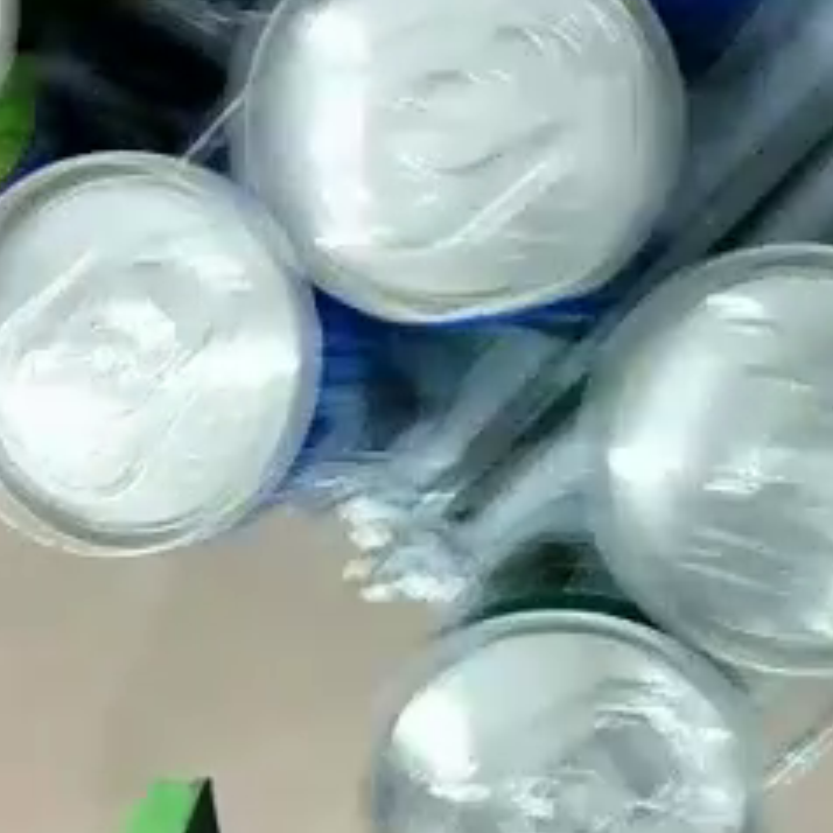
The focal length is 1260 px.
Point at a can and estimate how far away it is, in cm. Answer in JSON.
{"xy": [463, 117], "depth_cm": 14.9}
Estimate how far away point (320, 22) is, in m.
0.149
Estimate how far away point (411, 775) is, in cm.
15.8
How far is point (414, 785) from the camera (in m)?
0.158
